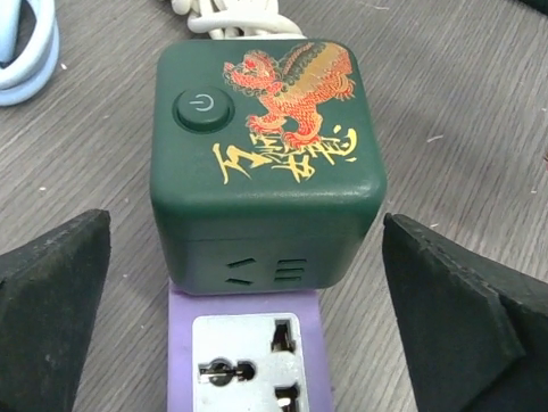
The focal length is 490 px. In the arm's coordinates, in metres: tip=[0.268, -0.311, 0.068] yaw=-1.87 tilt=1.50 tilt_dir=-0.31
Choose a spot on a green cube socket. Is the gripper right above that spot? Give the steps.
Green cube socket: at (266, 162)
Where the gripper would land: (246, 223)
Error right in the image: about 0.002 m
Error up in the image: about -0.006 m, after correcting for the viewing angle (in raw pixels, the point is above the landing spot)
Image right, in the arm's axes = (cos(yaw), sin(yaw)) = (cos(-1.87), sin(-1.87)) = (-0.295, -0.956)
Image up, in the arm's axes = (-sin(yaw), cos(yaw)) = (0.956, -0.295)
Move = error right * image right + error up * image up = 0.002 * (-0.295, -0.956) + (-0.006) * (0.956, -0.295) = (-0.006, 0.000) m
Target = tip + move = (0.268, -0.311) + (-0.006, 0.000) = (0.262, -0.311) m
Distance to move = sqrt((-0.006)^2 + 0.000^2) = 0.006 m
Lined up (within 0.02 m)? 0.006 < 0.02, so yes
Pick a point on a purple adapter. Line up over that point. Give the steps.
Purple adapter: at (248, 365)
Where the gripper would land: (246, 223)
Error right in the image: about 0.002 m
Error up in the image: about -0.035 m
Image right, in the arm's axes = (cos(yaw), sin(yaw)) = (cos(-1.87), sin(-1.87)) = (-0.295, -0.956)
Image up, in the arm's axes = (-sin(yaw), cos(yaw)) = (0.956, -0.295)
Move = error right * image right + error up * image up = 0.002 * (-0.295, -0.956) + (-0.035) * (0.956, -0.295) = (-0.034, 0.008) m
Target = tip + move = (0.268, -0.311) + (-0.034, 0.008) = (0.234, -0.303) m
Distance to move = sqrt((-0.034)^2 + 0.008^2) = 0.035 m
Lined up before moving (within 0.02 m)? 0.035 >= 0.02, so no
